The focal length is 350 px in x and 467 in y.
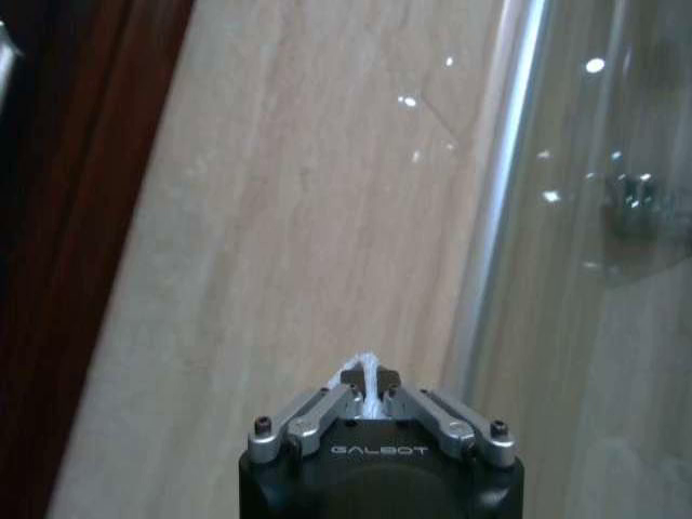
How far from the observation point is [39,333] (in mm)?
240

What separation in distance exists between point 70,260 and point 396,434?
248 millimetres

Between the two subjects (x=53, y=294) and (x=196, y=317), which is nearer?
(x=53, y=294)

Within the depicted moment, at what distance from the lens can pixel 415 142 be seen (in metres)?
0.480

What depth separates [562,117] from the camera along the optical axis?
0.571 metres

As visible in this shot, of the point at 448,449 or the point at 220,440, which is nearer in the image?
the point at 448,449

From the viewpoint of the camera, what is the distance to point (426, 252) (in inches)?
20.20

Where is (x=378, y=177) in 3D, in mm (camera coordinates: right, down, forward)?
(35, -84, 443)

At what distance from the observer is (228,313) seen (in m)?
0.335

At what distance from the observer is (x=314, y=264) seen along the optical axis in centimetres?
39.1

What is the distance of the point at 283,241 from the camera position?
36.6cm

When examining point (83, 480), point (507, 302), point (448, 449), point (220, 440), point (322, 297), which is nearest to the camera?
point (448, 449)

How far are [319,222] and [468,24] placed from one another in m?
0.351

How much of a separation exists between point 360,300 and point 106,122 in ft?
0.947

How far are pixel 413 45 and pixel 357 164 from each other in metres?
0.155

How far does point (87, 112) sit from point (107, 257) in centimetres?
7.9

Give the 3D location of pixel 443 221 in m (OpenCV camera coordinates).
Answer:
(0.141, -0.052, 0.534)

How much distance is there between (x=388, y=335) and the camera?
474 mm

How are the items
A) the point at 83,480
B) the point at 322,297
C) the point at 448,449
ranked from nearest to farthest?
the point at 448,449 < the point at 83,480 < the point at 322,297

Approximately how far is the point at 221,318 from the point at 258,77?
6.97 inches

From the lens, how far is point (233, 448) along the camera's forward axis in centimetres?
34.8

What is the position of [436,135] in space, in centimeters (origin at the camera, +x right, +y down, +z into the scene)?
(12.3, -14.2, 50.7)

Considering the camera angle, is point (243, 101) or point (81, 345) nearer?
point (81, 345)
